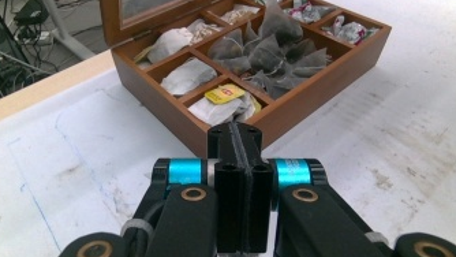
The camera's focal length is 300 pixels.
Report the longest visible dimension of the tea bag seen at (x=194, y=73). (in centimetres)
5.1 cm
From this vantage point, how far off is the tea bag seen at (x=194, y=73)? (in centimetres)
29.6 cm
